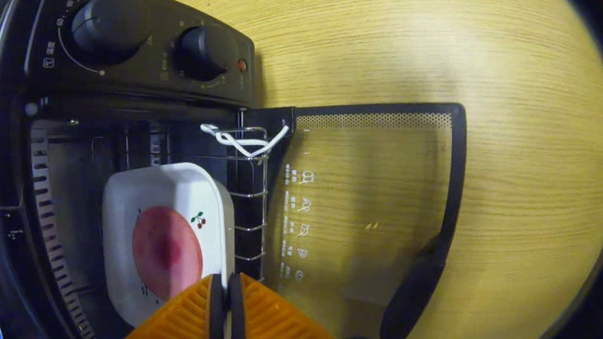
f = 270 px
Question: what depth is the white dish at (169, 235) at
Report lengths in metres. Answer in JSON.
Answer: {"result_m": 0.168}

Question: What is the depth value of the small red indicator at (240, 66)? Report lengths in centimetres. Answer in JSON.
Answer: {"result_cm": 16.7}

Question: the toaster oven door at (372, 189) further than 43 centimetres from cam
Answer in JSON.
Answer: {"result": false}

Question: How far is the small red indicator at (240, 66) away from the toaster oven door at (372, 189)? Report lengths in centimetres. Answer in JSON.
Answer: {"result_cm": 13.4}

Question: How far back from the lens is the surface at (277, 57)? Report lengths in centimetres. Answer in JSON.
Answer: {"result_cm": 22.0}

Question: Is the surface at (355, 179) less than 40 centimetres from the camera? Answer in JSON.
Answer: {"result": true}

